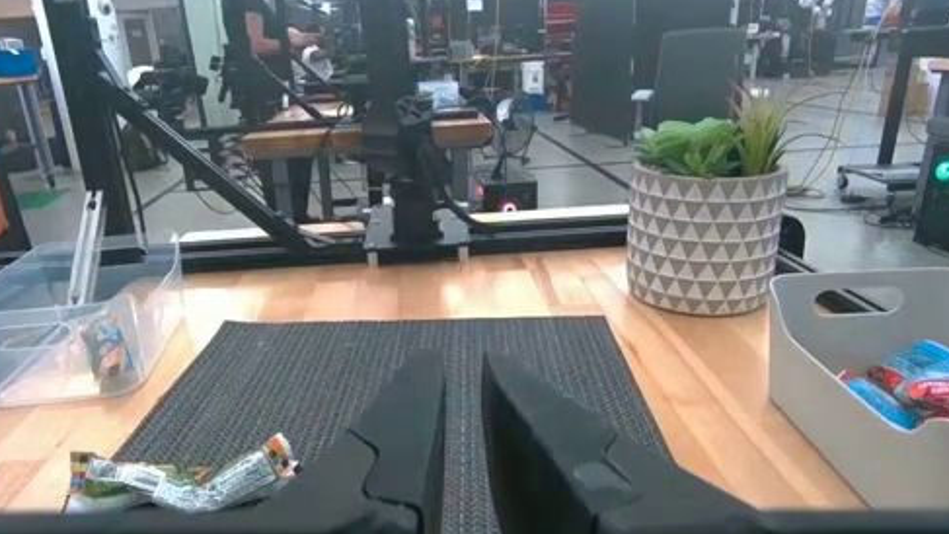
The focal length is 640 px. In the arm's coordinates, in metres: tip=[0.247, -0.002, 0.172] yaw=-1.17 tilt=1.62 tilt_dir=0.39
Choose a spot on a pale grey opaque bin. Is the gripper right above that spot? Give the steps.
Pale grey opaque bin: at (944, 464)
Spot straight below the gripper: below the picture
Gap right in the picture ≈ 0.219 m
Gap up in the picture ≈ 0.140 m
Picture right, in the arm's axes = (cos(yaw), sin(yaw)) = (cos(-1.17), sin(-1.17)) = (0.390, -0.921)
Picture up, in the arm's axes = (-sin(yaw), cos(yaw)) = (0.921, 0.390)
Move = gap right · picture right + gap up · picture up = 0.219 · (0.390, -0.921) + 0.140 · (0.921, 0.390) = (0.214, -0.147) m
Goal = tip + move = (0.247, -0.002) + (0.214, -0.147) = (0.461, -0.149) m
Distance to move = √(0.214² + (-0.147)²) = 0.260 m
Lined up (within 0.02 m)? 0.260 ≥ 0.02, so no
